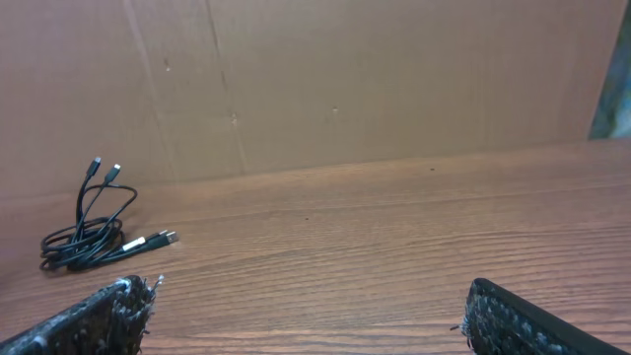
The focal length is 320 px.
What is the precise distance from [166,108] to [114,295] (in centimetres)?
59.1

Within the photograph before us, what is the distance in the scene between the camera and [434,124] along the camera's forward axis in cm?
58.8

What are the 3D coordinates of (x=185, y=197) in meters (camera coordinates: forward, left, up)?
(0.584, 0.232, -0.040)

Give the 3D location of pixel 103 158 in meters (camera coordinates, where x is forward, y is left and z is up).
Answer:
(0.646, 0.426, 0.036)

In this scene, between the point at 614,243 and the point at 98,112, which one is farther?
the point at 98,112

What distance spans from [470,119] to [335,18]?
30.1cm

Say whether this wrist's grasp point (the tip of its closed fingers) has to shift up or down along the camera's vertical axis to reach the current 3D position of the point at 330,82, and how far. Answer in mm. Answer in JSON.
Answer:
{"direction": "up", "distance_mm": 200}

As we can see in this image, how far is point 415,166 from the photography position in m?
0.583

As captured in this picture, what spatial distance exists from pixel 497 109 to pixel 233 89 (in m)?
0.478

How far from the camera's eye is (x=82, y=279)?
1.337 feet

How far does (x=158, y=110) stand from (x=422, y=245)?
1.700ft

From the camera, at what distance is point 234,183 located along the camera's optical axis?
2.020 feet

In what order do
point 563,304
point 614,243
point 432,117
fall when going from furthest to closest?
point 432,117
point 614,243
point 563,304

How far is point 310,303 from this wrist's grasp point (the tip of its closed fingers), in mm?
251

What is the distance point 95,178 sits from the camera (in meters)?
0.665

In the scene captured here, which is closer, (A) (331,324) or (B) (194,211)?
(A) (331,324)

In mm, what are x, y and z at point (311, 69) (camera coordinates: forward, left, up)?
(558, 3, 186)

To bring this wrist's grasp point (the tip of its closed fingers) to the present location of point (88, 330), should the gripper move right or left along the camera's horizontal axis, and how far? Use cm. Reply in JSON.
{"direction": "left", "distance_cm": 4.8}

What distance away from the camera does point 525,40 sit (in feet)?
1.711

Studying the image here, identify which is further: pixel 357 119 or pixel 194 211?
pixel 357 119

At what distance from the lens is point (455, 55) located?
53.7 centimetres

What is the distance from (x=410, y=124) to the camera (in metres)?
0.590

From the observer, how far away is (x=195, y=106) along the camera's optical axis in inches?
23.43

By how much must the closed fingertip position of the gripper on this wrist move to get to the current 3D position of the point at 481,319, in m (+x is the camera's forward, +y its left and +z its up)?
(-0.007, -0.047, -0.005)

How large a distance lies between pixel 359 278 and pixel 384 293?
0.033 m

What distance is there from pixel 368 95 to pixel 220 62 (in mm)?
268

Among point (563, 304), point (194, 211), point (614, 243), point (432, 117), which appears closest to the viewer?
point (563, 304)
